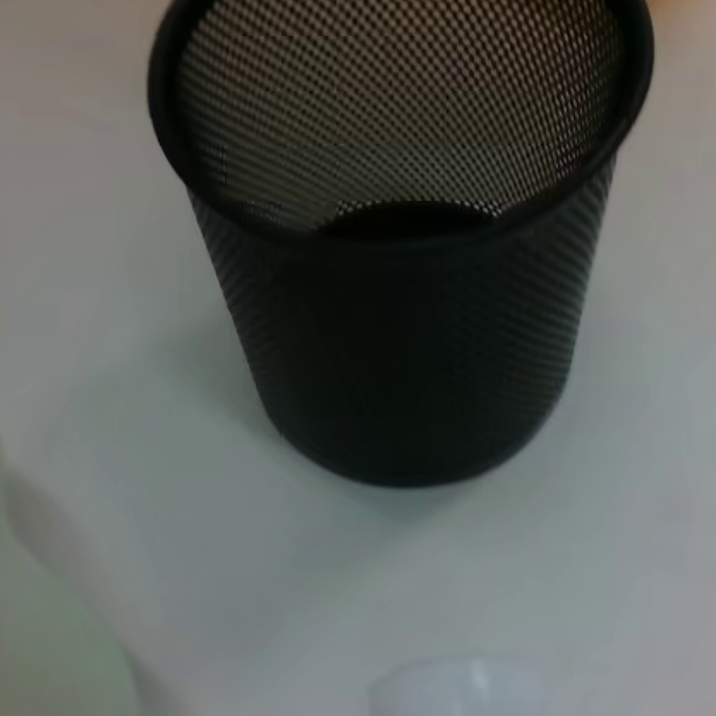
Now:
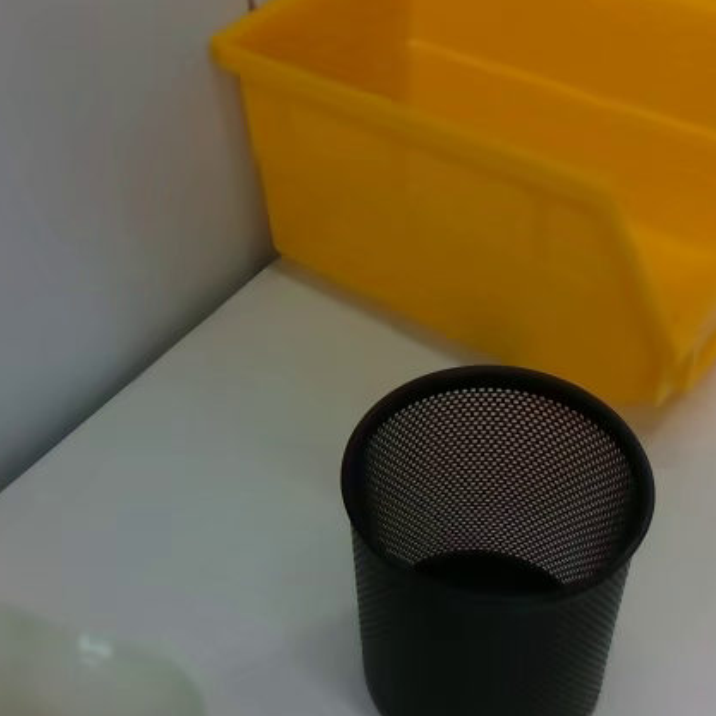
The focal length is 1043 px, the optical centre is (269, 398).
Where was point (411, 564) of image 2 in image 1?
[309, 228]
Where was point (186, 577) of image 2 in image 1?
[14, 280]
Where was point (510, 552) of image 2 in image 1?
[443, 197]
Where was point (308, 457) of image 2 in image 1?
hidden
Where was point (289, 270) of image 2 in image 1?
out of view
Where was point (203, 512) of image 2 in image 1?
[32, 192]
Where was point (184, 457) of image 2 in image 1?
[2, 121]
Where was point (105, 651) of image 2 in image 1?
out of view
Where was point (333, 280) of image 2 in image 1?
out of view
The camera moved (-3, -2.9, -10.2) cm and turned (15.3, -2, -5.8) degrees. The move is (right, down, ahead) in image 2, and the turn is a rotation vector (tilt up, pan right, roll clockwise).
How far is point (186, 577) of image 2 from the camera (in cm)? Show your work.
Same point in image 1: (14, 280)
Lens distortion: small
Without the rotation = (14, 280) rotated by (-15.3, 2, 5.8) degrees = (51, 536)
Parallax in x = 51 - 186 = -135 px
Pixels from centre = 51 - 269 = -218 px
Depth = (focal length * move right - pixels from centre * move ahead) / parallax = (1043 * (-3) - (-218) * (-10.2)) / (-135) = (-3129 - 2223.6) / (-135) = -5352.6 / (-135) = 39.6 cm
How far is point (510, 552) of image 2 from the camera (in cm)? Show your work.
Same point in image 1: (443, 197)
Lens distortion: small
Without the rotation = (443, 197) rotated by (-15.3, 2, 5.8) degrees = (484, 498)
Parallax in y = 498 - 552 = -54 px
Pixels from centre = 498 - 398 = 100 px
Depth = (focal length * move down - pixels from centre * move ahead) / parallax = (1043 * (-2.9) - 100 * (-10.2)) / (-54) = (-3024.7 - (-1020)) / (-54) = -2004.7 / (-54) = 37.1 cm
